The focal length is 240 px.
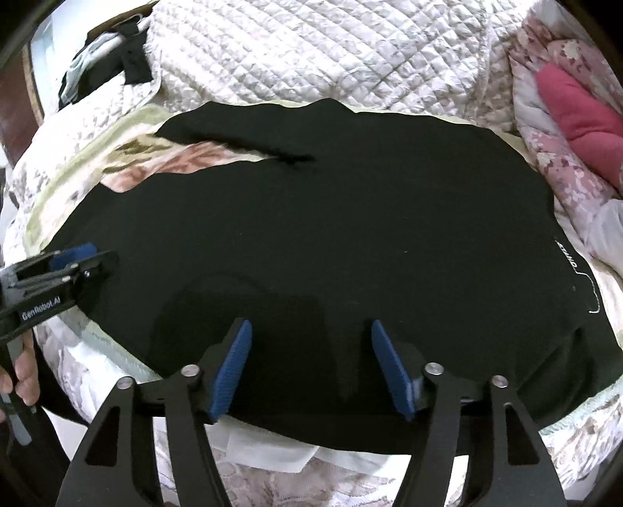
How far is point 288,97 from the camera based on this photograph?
408 mm

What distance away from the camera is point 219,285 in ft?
0.460

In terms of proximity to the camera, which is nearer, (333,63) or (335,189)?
(335,189)

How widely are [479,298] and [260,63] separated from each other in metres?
0.540

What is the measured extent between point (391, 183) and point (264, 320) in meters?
0.142

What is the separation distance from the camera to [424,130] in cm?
23.3

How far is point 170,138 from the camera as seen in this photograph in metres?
0.328

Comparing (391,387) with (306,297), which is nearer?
(391,387)

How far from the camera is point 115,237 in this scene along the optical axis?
0.179 m

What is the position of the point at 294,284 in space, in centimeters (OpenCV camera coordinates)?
(-0.9, 1.3, 13.6)

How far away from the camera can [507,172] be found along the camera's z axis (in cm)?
17.6

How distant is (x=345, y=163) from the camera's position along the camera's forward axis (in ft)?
0.662

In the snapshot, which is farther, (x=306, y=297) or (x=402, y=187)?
(x=402, y=187)

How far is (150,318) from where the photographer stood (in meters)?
0.128

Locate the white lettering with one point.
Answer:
(568, 257)

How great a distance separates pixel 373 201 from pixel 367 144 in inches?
3.83

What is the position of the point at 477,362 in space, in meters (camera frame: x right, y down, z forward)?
(0.088, 0.054, 0.096)

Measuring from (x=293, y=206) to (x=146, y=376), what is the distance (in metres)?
0.155
